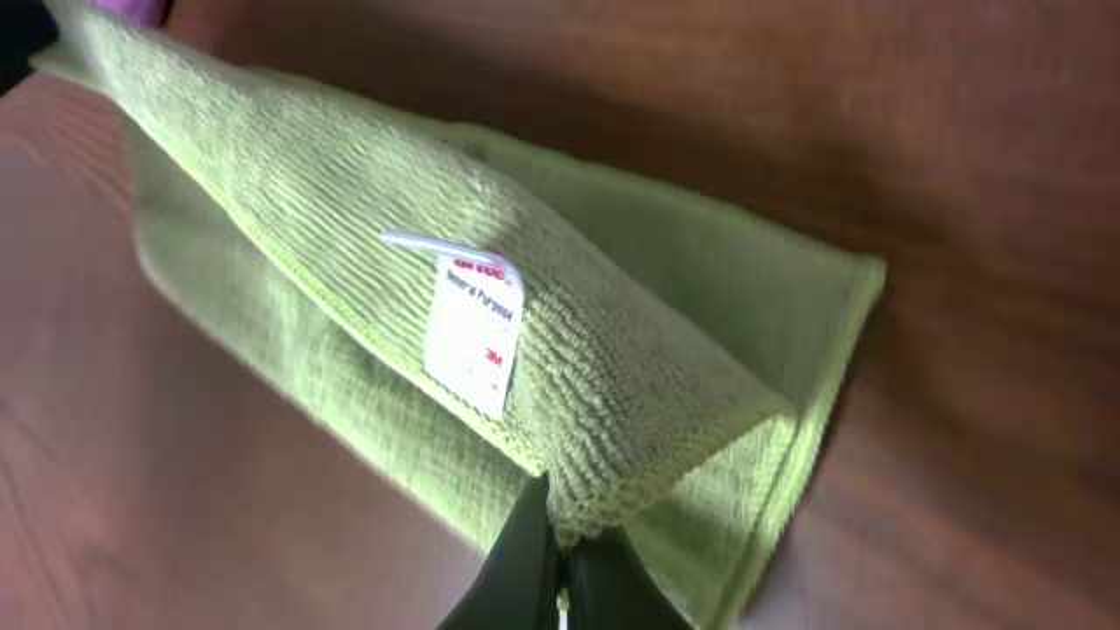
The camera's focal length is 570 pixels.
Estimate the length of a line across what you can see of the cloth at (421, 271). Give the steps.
Real size ≈ 12.9 cm
Opposite edges: (357, 452), (474, 126)
Size in the image = sqrt((474 - 357)^2 + (452 - 126)^2) = 346 px
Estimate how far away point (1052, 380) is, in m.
0.113
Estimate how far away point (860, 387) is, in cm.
13.1
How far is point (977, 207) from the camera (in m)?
0.122
